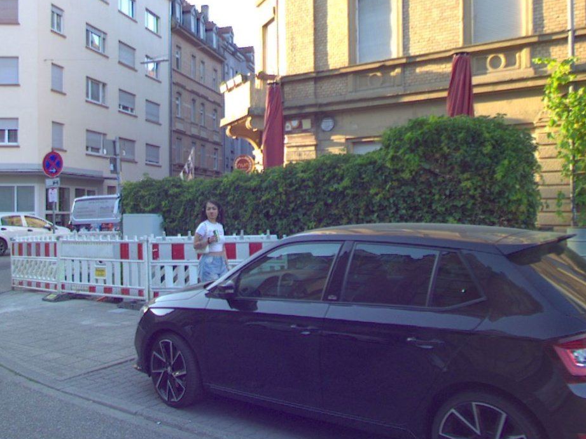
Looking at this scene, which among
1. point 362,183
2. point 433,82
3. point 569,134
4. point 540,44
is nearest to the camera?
point 362,183

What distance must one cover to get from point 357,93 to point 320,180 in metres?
7.97

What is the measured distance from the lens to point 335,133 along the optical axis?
17183 mm

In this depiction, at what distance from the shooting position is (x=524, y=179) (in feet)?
26.4

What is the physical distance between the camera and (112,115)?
34999mm

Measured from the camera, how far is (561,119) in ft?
46.8

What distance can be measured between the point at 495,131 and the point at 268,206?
3401 mm

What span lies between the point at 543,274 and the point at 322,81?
14.2 meters

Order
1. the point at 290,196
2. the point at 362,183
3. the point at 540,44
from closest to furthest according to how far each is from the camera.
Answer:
1. the point at 362,183
2. the point at 290,196
3. the point at 540,44

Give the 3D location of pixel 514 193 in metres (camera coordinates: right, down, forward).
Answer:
(2.57, -0.31, 8.00)

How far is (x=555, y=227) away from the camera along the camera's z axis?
4.33m

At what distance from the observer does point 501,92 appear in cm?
1500

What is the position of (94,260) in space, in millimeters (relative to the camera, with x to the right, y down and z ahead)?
(-3284, 663, 10183)

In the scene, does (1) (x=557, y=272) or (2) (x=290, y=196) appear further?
(2) (x=290, y=196)

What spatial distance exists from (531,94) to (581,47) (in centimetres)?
126

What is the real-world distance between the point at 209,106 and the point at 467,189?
4497cm

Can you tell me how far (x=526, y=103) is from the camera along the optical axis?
1475cm

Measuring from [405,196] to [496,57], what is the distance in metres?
7.90

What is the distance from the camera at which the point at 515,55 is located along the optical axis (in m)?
14.9

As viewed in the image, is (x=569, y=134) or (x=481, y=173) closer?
(x=481, y=173)

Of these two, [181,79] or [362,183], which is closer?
[362,183]

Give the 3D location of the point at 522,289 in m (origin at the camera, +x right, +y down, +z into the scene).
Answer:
(1.23, 0.37, 3.73)

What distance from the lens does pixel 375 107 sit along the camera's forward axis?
16.6m
